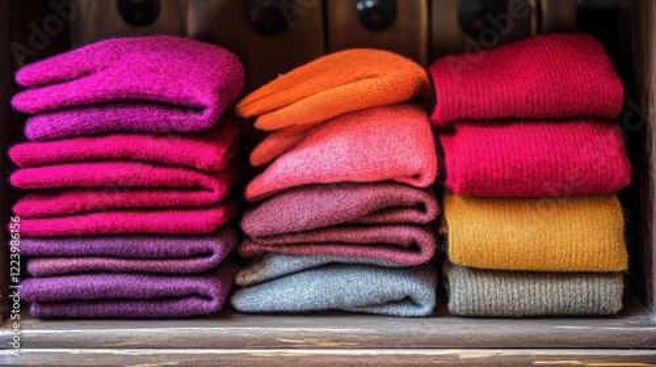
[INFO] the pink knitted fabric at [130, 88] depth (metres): 1.312
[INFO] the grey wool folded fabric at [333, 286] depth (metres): 1.342
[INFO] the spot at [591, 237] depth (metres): 1.302
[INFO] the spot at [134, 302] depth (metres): 1.345
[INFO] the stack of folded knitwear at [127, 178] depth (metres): 1.323
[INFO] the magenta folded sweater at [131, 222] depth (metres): 1.329
